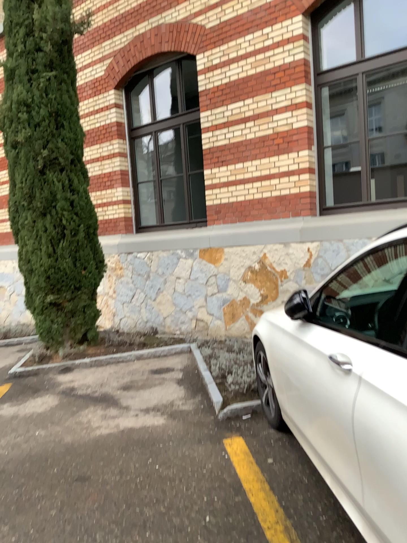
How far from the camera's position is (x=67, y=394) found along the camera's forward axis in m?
4.63

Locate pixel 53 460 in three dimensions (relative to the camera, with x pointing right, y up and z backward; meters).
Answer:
(-1.07, -1.39, -3.21)

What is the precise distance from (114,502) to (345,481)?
4.65 feet

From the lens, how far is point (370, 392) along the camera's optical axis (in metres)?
1.52

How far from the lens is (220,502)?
251 centimetres

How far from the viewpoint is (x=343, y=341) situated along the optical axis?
6.26 ft

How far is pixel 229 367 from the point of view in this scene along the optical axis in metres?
4.37

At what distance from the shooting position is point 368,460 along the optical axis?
59.8 inches

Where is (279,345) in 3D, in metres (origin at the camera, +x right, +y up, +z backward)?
(0.48, -0.50, -2.78)

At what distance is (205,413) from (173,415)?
27cm

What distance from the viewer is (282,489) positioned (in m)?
2.56

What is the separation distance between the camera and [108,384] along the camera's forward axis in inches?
192

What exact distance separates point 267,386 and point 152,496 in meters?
1.09

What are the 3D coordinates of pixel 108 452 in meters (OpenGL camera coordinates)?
(-0.69, -1.35, -3.26)

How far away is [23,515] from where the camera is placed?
8.40 ft
